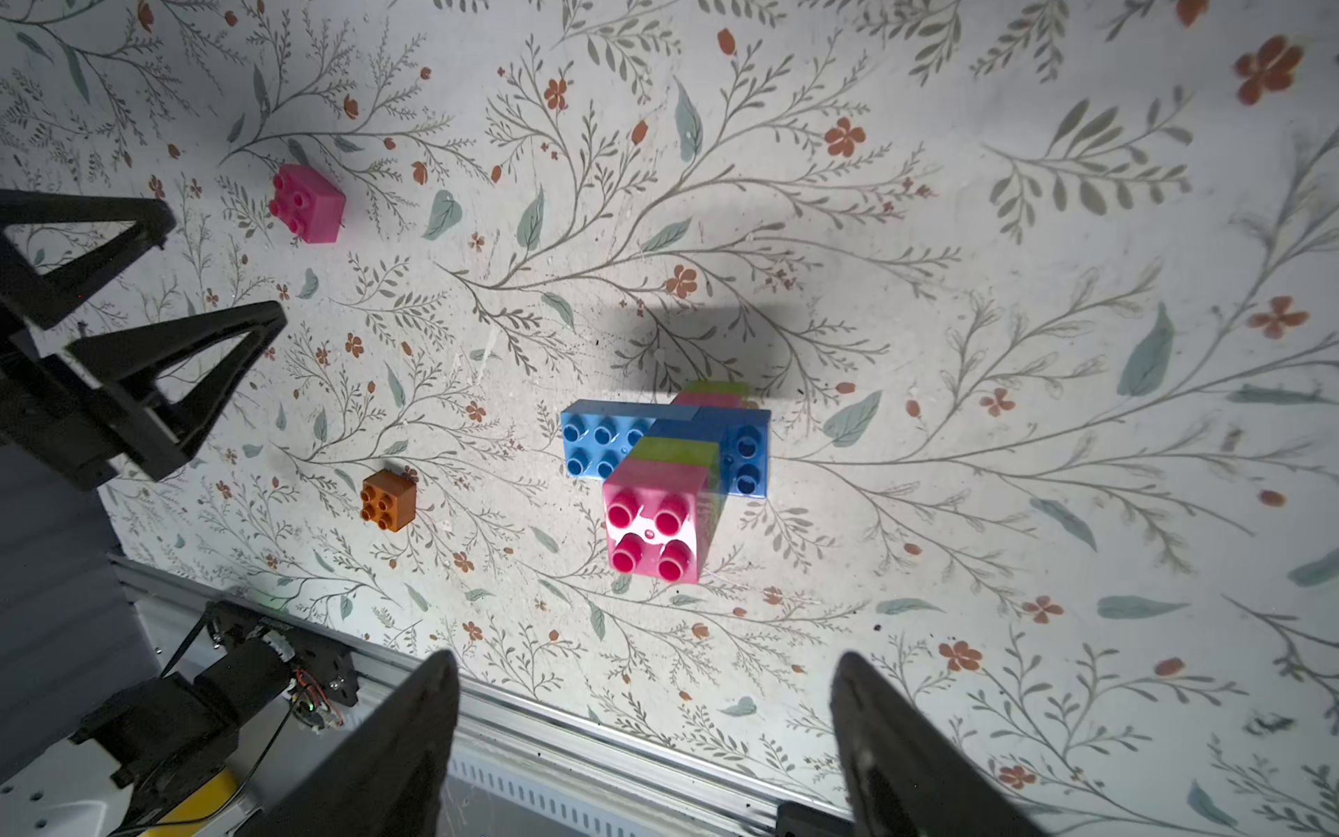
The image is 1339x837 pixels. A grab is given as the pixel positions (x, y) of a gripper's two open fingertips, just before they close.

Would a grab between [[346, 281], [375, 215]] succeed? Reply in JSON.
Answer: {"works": false, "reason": "misses"}

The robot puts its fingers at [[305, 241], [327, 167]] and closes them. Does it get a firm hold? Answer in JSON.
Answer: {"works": true}

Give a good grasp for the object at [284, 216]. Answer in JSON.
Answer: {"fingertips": [[298, 248], [321, 144]]}

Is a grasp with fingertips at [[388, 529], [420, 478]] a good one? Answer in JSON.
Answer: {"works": true}

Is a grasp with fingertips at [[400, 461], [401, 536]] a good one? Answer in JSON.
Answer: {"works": true}

